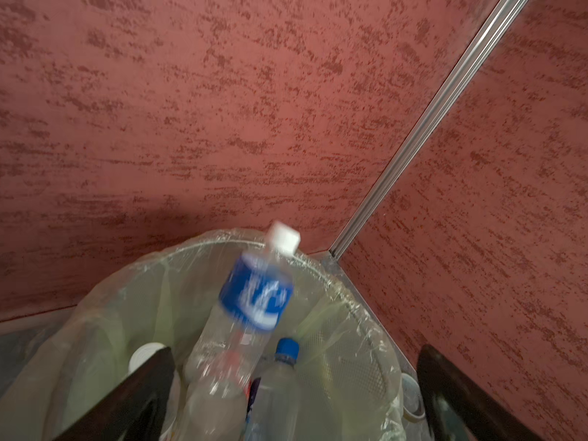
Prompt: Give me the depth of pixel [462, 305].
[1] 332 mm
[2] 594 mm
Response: [2] 594 mm

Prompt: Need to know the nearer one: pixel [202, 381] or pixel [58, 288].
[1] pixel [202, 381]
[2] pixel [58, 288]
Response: [1] pixel [202, 381]

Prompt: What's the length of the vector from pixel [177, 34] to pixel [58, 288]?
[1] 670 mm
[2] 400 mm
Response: [2] 400 mm

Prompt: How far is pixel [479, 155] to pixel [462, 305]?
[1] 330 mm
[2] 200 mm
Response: [1] 330 mm

